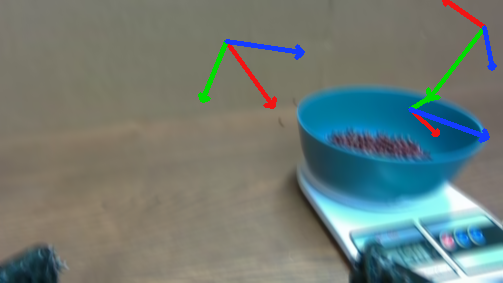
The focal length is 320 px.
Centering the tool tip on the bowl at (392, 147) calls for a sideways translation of 21.3 centimetres right.
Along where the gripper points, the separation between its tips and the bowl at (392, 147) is 26.1 centimetres.
